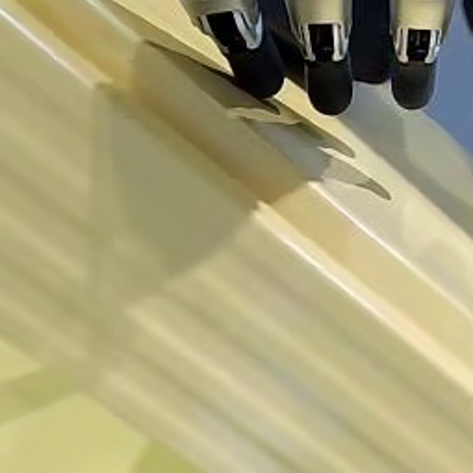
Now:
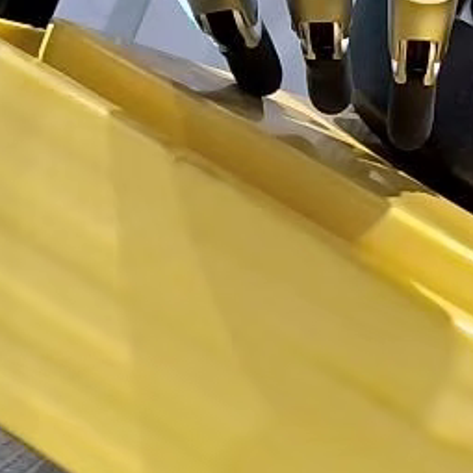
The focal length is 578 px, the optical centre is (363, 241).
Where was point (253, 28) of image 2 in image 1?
on the gripper
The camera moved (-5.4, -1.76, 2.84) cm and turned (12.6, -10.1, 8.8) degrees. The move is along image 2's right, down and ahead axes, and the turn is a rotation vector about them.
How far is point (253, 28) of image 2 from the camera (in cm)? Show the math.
Same point in image 1: it moves with the camera, so can't triangulate
Depth ≈ 14.6 cm
